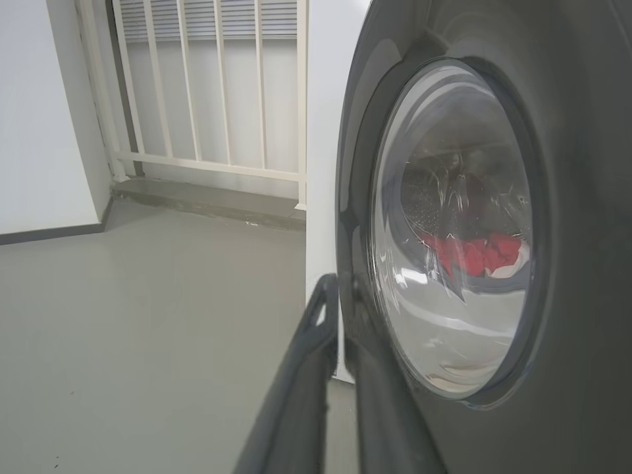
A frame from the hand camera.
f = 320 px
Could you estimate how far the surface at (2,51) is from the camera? 120.0 cm
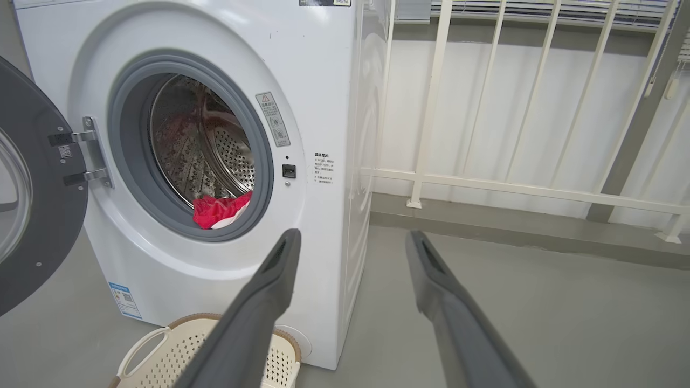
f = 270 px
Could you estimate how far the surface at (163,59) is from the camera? 41.7 cm
